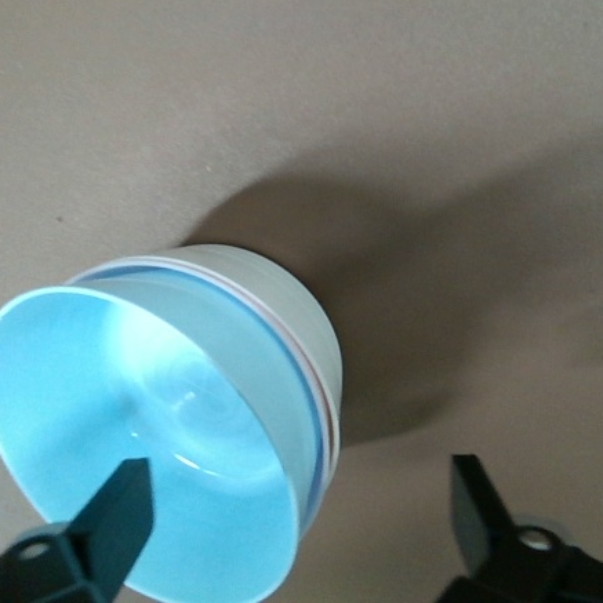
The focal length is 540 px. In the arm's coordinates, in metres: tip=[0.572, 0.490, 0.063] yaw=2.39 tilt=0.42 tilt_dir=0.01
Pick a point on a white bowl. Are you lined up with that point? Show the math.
White bowl: at (284, 307)
Spot straight below the gripper: (304, 463)
Gap right in the image ≈ -0.015 m
Gap up in the image ≈ 0.041 m
Image right, in the arm's axes = (cos(yaw), sin(yaw)) = (cos(2.39), sin(2.39)) = (-0.731, 0.683)
Image up, in the arm's axes = (-sin(yaw), cos(yaw)) = (-0.683, -0.731)
Move = gap right · image right + gap up · image up = -0.015 · (-0.731, 0.683) + 0.041 · (-0.683, -0.731) = (-0.017, -0.040) m
Goal = tip + move = (0.572, 0.490) + (-0.017, -0.040) = (0.555, 0.450) m
Length of the move = √((-0.017)² + (-0.040)²) = 0.043 m
Lined up (within 0.02 m)? 0.043 ≥ 0.02, so no
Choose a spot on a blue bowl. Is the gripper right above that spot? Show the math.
Blue bowl: at (141, 425)
Spot straight below the gripper: (304, 463)
Gap right in the image ≈ -0.081 m
Gap up in the image ≈ -0.024 m, ignoring height (the point only appears above the landing spot because of the viewpoint)
Image right, in the arm's axes = (cos(yaw), sin(yaw)) = (cos(2.39), sin(2.39)) = (-0.731, 0.683)
Image up, in the arm's axes = (-sin(yaw), cos(yaw)) = (-0.683, -0.731)
Move = gap right · image right + gap up · image up = -0.081 · (-0.731, 0.683) + (-0.024) · (-0.683, -0.731) = (0.076, -0.038) m
Goal = tip + move = (0.572, 0.490) + (0.076, -0.038) = (0.648, 0.452) m
Length of the move = √(0.076² + (-0.038)²) = 0.085 m
Lined up (within 0.02 m)? 0.085 ≥ 0.02, so no
